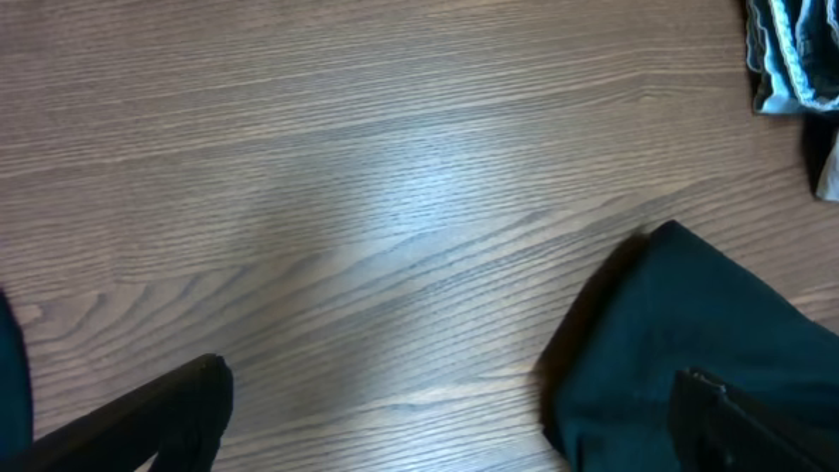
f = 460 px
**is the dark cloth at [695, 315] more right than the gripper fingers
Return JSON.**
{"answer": true}

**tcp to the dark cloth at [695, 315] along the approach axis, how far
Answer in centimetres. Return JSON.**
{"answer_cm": 21.0}

